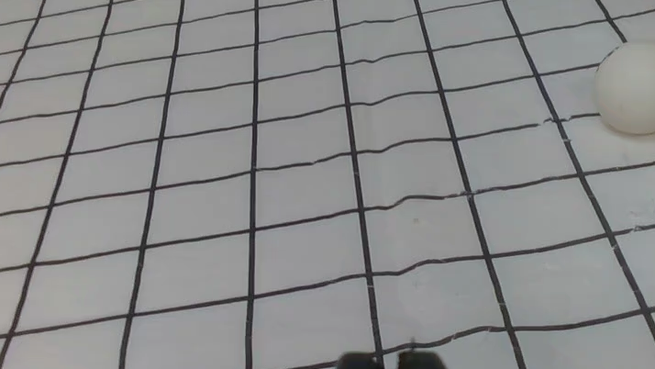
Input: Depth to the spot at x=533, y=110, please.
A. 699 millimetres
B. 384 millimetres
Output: B
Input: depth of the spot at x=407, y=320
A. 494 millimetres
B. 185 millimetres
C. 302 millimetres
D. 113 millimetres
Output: C
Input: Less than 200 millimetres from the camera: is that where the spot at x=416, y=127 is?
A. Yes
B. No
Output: B
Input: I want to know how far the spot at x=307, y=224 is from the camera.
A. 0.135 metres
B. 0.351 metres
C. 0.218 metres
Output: B
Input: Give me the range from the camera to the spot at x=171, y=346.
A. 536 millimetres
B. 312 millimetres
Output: B
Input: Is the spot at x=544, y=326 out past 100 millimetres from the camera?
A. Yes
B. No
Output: A
